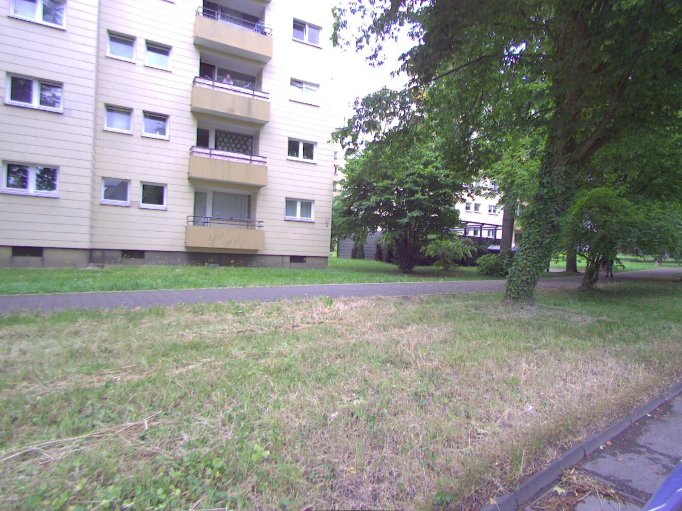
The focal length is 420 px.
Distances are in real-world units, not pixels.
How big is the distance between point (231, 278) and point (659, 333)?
416 inches

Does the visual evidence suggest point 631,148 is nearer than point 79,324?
No

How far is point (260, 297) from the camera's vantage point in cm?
910

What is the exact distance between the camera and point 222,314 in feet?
21.8

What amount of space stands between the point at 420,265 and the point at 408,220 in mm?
7233

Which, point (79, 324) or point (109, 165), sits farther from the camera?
point (109, 165)

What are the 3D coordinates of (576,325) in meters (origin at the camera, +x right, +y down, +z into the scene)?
(3.78, 1.08, 6.68)

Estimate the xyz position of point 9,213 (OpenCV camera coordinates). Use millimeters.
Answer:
(-10291, -1243, 13493)

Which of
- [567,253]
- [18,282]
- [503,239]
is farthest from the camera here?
[503,239]

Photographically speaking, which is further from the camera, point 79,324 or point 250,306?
point 250,306

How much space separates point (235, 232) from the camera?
17.4m

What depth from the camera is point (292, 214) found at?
1988 centimetres

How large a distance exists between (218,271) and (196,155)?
15.4 feet

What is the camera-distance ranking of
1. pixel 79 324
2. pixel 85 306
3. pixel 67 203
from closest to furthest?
pixel 79 324 < pixel 85 306 < pixel 67 203

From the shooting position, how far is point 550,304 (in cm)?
883

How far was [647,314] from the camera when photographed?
8429mm

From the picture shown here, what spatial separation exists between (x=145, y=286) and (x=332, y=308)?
4.97m

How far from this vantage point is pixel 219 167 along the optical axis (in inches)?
671

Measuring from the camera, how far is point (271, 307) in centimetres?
751

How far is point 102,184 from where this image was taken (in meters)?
16.0

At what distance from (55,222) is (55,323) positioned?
33.8 ft

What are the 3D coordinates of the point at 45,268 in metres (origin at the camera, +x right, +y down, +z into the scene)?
(-8.70, 0.37, 12.81)

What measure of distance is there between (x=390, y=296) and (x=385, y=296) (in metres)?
0.14
